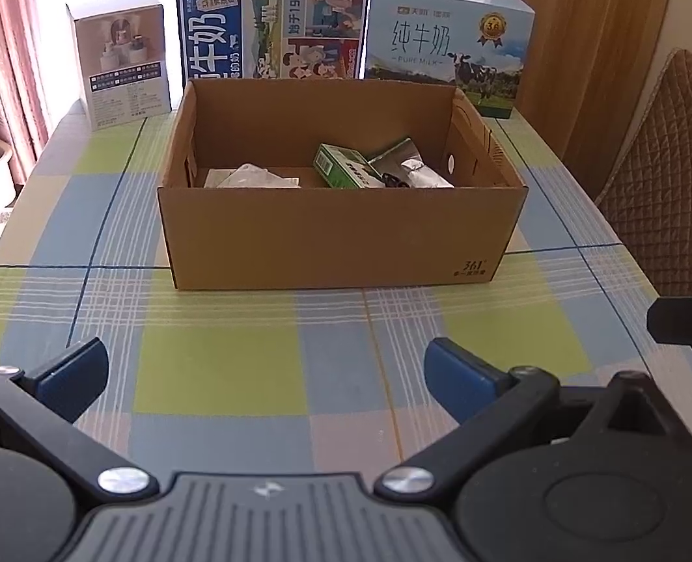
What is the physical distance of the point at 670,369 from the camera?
1.499ft

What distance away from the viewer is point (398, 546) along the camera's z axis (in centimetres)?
5.1

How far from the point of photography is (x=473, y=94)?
74.7cm

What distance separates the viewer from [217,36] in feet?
1.994

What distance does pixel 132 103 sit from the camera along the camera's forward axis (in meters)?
0.630

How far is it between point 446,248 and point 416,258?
0.032 meters

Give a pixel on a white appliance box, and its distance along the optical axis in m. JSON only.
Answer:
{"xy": [124, 58], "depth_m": 0.570}

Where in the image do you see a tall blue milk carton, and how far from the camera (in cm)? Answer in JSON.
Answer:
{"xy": [273, 28], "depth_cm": 62.3}

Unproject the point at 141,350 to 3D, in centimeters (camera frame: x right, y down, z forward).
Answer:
(-18.1, 6.6, 40.7)

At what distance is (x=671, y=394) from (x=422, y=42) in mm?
596

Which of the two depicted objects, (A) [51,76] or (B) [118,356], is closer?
(B) [118,356]

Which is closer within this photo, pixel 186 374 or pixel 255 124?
pixel 186 374

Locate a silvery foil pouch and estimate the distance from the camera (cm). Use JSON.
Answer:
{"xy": [410, 168], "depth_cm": 54.1}

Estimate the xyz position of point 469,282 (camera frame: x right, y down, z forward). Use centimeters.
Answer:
(13.4, 0.4, 51.6)

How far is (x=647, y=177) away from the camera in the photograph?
3.165 ft

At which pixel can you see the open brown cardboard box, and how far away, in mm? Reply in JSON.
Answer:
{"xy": [342, 227], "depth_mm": 423}

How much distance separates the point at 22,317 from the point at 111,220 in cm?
16.3

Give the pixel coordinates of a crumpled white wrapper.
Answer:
[254,178]

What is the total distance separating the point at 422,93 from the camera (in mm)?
561

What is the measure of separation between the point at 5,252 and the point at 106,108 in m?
0.278

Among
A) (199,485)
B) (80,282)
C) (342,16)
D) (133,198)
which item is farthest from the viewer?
(342,16)

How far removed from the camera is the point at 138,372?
391 millimetres
